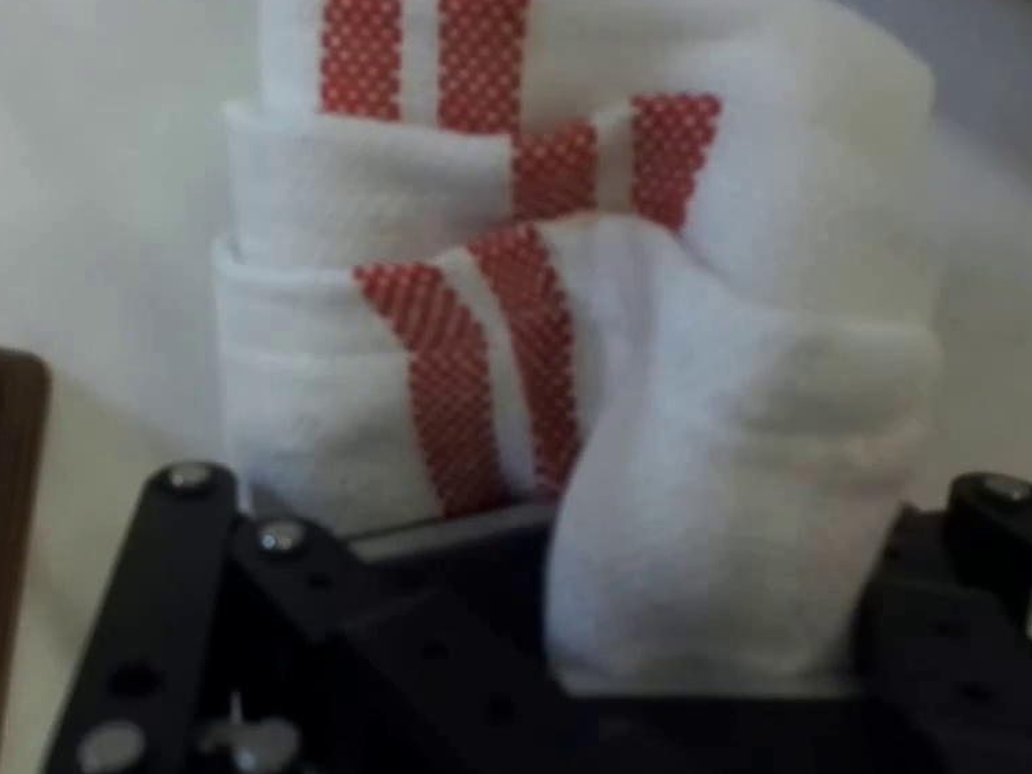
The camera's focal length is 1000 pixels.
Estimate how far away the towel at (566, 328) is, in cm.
11.9
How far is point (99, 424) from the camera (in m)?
0.17
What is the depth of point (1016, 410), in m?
0.16
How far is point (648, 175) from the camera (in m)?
0.12
